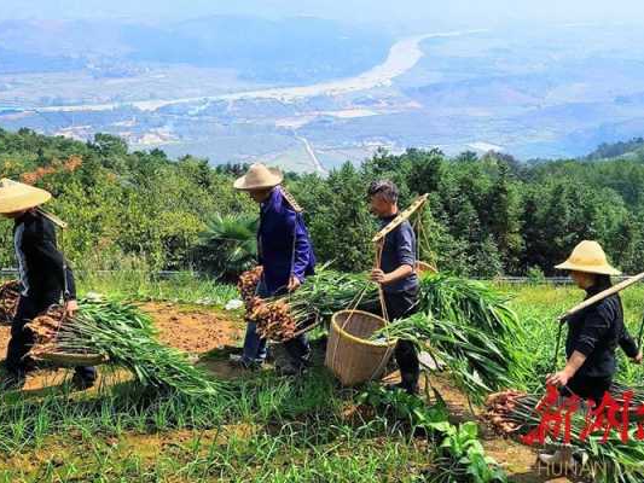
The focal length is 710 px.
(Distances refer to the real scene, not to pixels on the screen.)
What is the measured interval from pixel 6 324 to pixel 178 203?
2136cm

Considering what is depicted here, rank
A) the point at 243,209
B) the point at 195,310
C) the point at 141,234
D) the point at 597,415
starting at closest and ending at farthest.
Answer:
the point at 597,415, the point at 195,310, the point at 141,234, the point at 243,209

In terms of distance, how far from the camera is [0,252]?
615 inches

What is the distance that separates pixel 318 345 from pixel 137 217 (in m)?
12.6

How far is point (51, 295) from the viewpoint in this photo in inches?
194

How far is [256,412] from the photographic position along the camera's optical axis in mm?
4625

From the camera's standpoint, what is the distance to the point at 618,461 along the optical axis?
3.71 meters

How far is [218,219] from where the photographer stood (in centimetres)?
1113

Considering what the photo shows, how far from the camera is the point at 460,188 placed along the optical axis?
109ft

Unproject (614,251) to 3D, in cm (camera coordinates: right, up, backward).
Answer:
(1509, -53, -3633)

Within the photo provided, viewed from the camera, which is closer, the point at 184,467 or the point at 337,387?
the point at 184,467

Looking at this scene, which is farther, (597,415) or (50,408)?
(50,408)

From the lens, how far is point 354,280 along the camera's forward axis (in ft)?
18.3

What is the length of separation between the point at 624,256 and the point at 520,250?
6630 millimetres

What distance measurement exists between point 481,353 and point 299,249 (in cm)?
152

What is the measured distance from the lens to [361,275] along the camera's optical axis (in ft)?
18.6

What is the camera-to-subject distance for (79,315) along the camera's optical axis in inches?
187

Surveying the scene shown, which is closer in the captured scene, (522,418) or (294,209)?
(522,418)

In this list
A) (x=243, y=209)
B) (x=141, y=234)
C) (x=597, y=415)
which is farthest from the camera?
(x=243, y=209)

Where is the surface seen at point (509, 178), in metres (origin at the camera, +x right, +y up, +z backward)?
(9.58, 3.24, -36.04)

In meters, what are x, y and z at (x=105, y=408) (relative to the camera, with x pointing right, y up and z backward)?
(-1.38, -1.07, -4.53)

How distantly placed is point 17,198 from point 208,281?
4.61 m

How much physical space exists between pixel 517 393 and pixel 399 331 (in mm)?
846
